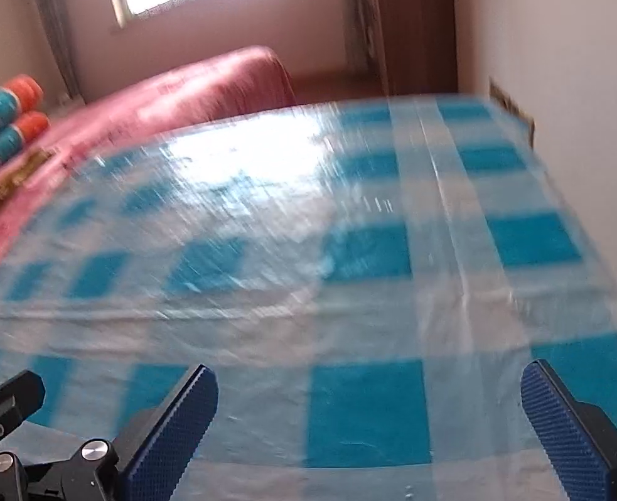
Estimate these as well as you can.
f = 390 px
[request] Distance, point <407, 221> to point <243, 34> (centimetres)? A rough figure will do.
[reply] About 268 centimetres.
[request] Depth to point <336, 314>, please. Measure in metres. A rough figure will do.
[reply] Looks like 0.21 metres.
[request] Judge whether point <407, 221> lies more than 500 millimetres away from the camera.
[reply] No
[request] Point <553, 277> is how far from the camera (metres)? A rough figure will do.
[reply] That's 0.20 metres.
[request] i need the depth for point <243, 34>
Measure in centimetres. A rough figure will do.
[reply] It's 241 centimetres away.
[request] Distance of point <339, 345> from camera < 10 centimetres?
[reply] No
